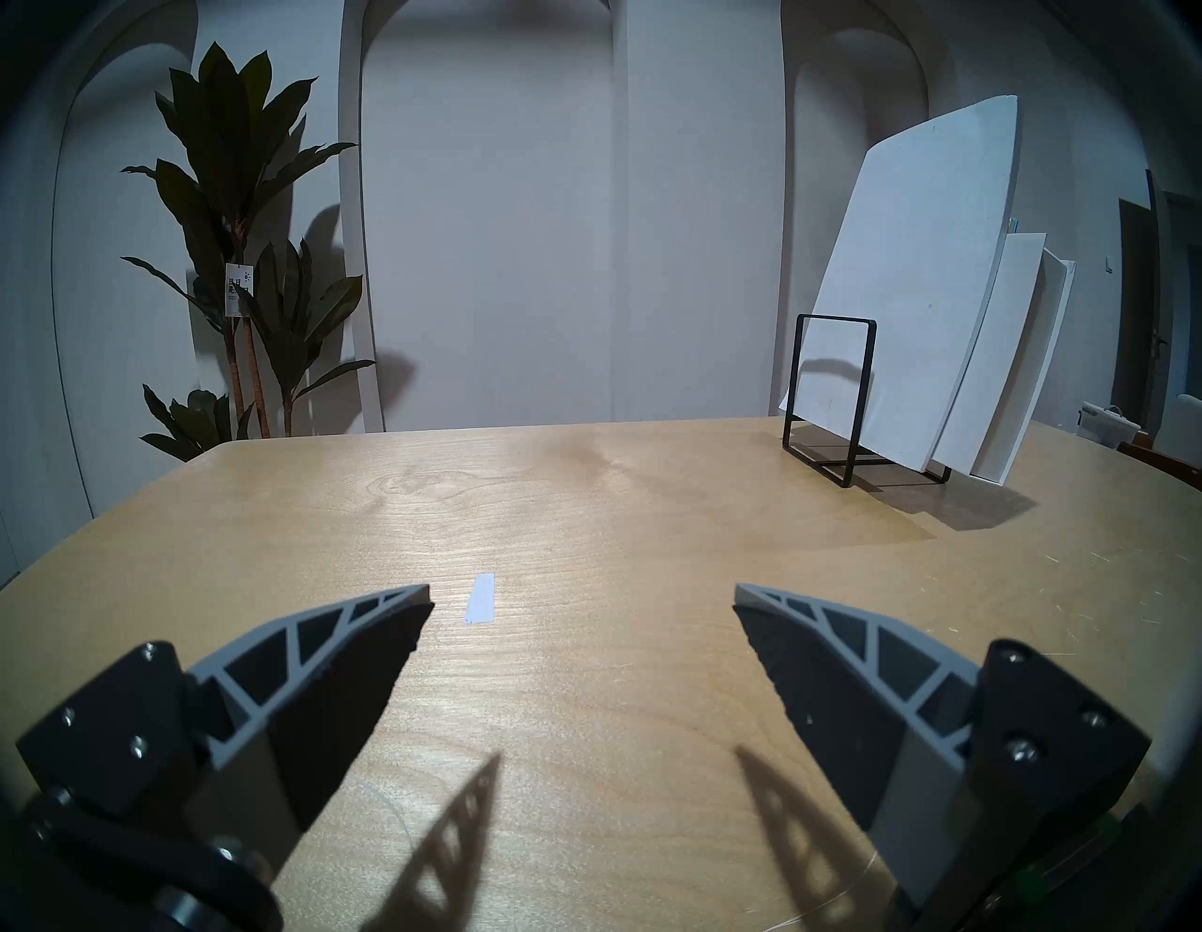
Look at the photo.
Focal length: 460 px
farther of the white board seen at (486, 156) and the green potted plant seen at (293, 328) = white board
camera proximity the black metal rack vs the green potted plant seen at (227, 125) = black metal rack
